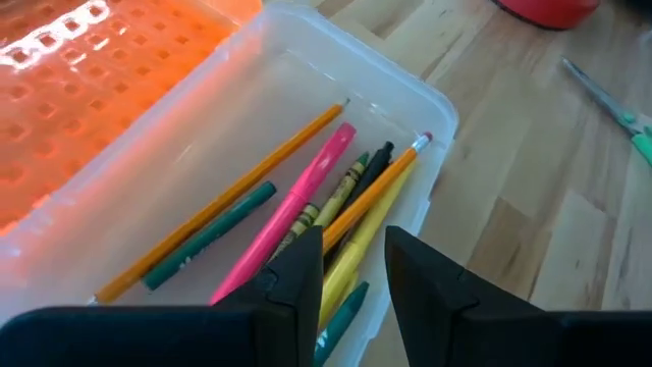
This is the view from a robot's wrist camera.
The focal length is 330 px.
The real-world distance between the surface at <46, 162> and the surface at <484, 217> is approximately 253 mm.
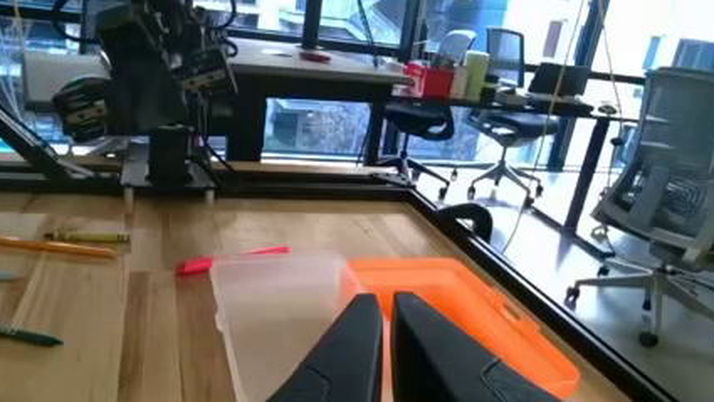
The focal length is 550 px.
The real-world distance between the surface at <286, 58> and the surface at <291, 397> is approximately 1234 mm.
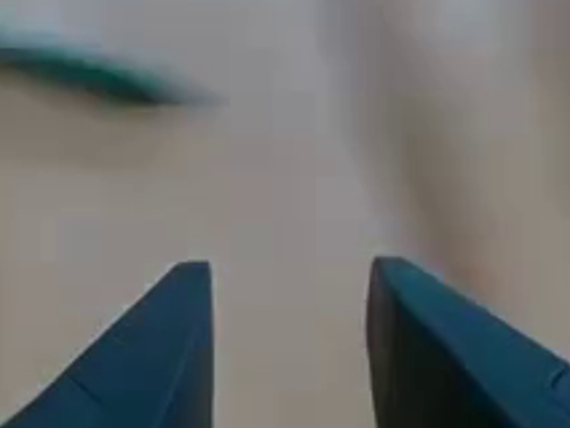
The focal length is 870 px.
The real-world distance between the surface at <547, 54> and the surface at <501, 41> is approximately 12 mm.
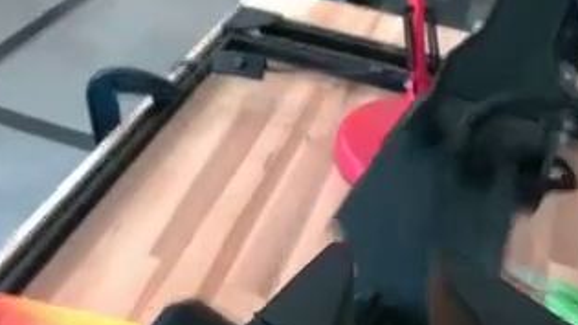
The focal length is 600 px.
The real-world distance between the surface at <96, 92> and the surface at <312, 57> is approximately 259 mm.
